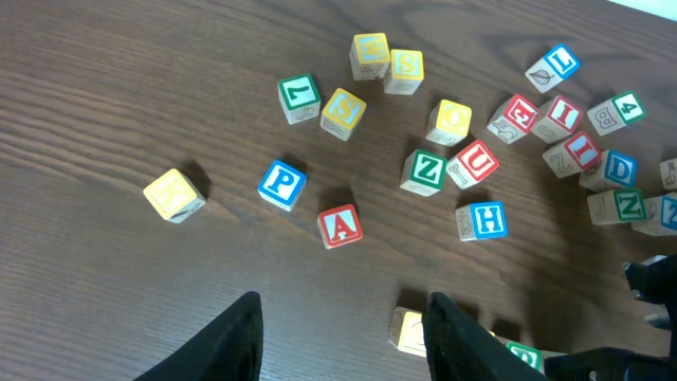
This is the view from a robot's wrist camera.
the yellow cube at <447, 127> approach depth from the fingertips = 9.1in.
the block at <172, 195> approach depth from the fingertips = 6.5in.
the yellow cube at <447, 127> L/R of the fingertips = Right.
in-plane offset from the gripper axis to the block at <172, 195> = Left 5.1in, then down 1.9in.
